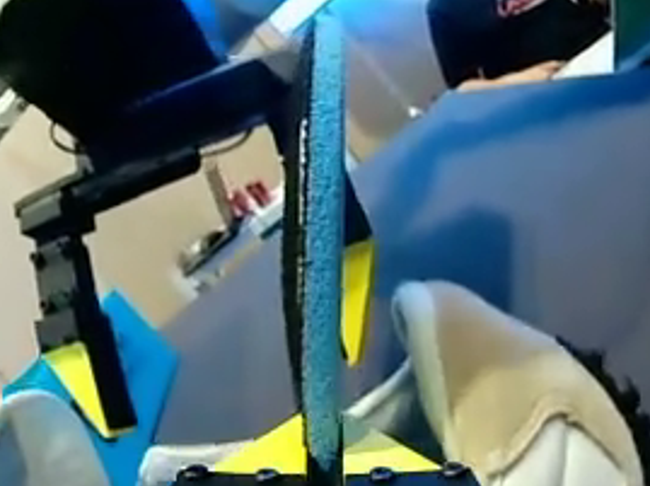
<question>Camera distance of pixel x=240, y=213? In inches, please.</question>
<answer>75.1</answer>
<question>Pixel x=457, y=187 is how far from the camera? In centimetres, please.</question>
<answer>52.7</answer>
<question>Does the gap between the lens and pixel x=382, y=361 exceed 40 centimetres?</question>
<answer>No.</answer>
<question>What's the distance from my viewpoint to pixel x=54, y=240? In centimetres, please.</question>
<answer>18.5</answer>
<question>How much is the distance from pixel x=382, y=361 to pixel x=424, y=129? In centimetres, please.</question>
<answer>61.8</answer>
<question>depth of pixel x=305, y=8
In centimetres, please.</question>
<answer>186.9</answer>
